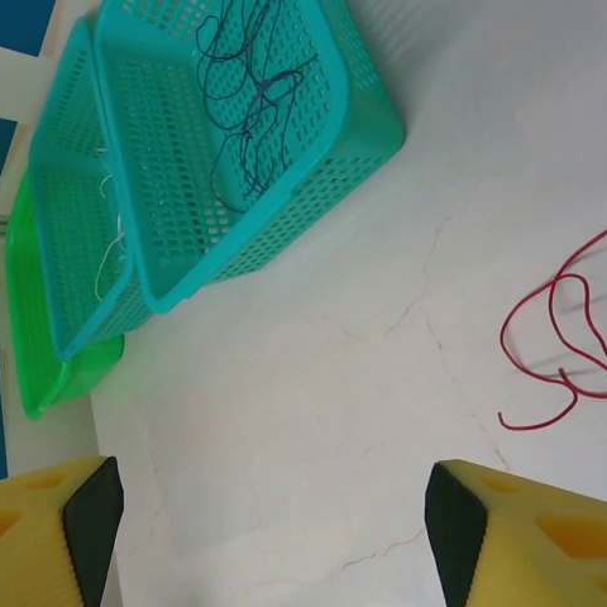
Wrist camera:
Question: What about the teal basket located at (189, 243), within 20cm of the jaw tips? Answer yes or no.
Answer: No

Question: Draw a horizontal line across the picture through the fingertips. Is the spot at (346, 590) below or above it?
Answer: Below

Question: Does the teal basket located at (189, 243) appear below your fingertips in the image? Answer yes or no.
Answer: No

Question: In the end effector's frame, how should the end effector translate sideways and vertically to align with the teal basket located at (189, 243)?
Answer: Left: 7.7cm / down: 8.5cm

